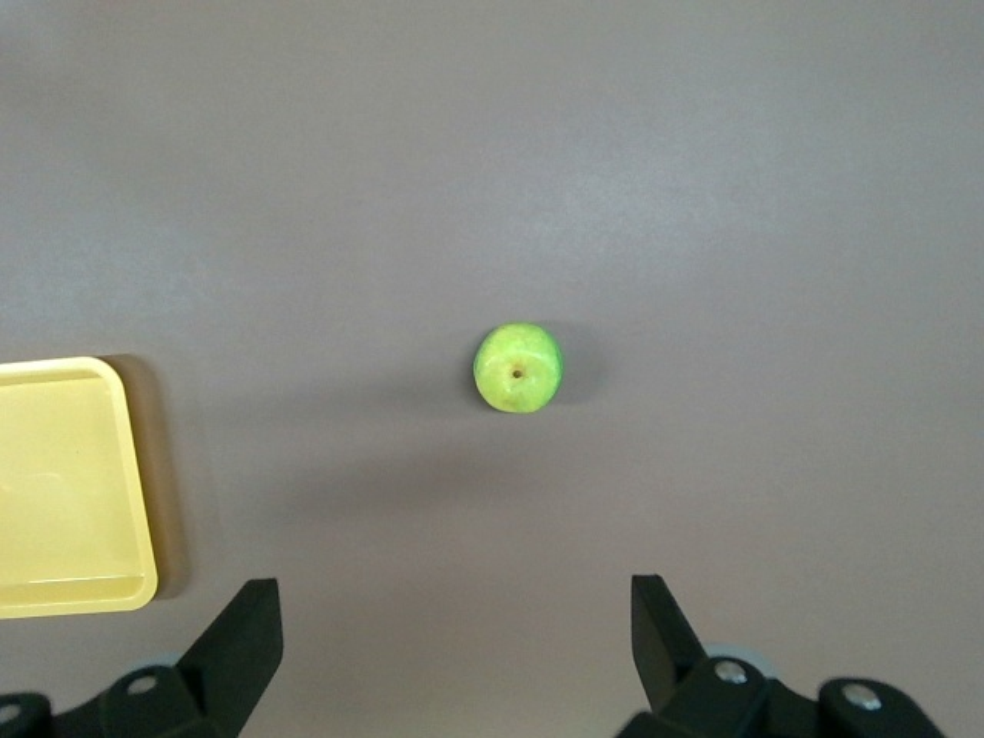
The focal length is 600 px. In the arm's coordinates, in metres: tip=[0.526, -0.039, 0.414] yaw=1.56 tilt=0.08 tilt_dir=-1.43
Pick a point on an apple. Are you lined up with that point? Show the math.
Apple: pixel (518, 368)
Where the gripper would land: (513, 387)
Gap right in the image ≈ 0.005 m
Gap up in the image ≈ 0.017 m
Image right, in the arm's axes = (cos(yaw), sin(yaw)) = (cos(1.56), sin(1.56)) = (0.011, 1.000)
Image up, in the arm's axes = (-sin(yaw), cos(yaw)) = (-1.000, 0.011)
Move = gap right × image right + gap up × image up = 0.005 × (0.011, 1.000) + 0.017 × (-1.000, 0.011) = (-0.017, 0.005) m
Goal = tip + move = (0.526, -0.039) + (-0.017, 0.005) = (0.509, -0.034) m
Distance to move = √((-0.017)² + 0.005²) = 0.018 m
Lined up (within 0.02 m)? 0.018 < 0.02, so yes
